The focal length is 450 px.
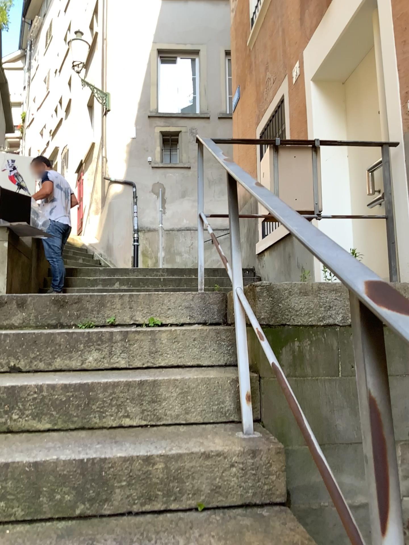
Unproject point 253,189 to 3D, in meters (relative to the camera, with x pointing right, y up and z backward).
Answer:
(0.14, 0.24, -1.31)

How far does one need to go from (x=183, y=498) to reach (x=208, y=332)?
33.1 inches

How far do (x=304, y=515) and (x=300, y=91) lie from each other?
12.0ft

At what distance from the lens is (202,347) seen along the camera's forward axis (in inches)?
77.9

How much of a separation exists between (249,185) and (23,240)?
3.31m

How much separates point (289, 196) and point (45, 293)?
57.2 inches

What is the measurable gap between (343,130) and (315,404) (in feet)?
10.2

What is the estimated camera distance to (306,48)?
13.5ft

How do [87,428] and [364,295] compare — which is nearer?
[364,295]

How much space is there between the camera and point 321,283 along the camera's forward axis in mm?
1776

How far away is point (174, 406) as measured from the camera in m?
1.63

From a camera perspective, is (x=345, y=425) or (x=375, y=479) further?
(x=345, y=425)

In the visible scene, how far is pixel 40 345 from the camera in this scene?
191cm

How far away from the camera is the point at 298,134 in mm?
4281

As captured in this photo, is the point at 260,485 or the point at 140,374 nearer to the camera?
the point at 260,485

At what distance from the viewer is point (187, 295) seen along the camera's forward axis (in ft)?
7.89

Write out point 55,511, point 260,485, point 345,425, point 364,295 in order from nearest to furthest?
1. point 364,295
2. point 55,511
3. point 260,485
4. point 345,425

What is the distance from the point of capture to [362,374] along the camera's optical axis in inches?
24.8

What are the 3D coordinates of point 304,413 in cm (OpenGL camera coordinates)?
(38, -54, -173)

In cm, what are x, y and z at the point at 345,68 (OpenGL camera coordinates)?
(124, 180, -403)

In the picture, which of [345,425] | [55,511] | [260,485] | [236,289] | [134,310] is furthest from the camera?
[134,310]

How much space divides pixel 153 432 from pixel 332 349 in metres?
0.72

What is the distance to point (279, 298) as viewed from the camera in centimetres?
173
